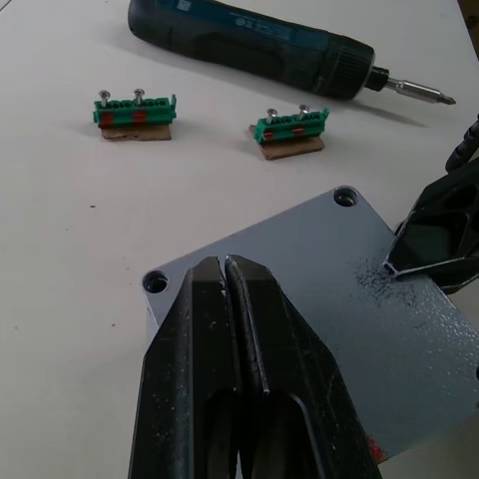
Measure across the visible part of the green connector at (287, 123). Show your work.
Real size ≈ 4.3 cm
Edge pixels: (254, 128), (325, 118)
Size in pixels = √((325 − 254)² + (128 − 118)²) = 72 px
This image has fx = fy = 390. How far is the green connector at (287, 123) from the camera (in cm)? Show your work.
Depth = focal length × real size ÷ size in pixels = 390 × 4.3 ÷ 72 = 23.3 cm
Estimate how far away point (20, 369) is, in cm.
15.2
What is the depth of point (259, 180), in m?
0.224
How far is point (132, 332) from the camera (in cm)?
16.5
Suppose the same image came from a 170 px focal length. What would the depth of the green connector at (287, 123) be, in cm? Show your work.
Depth = focal length × real size ÷ size in pixels = 170 × 4.3 ÷ 72 = 10.2 cm
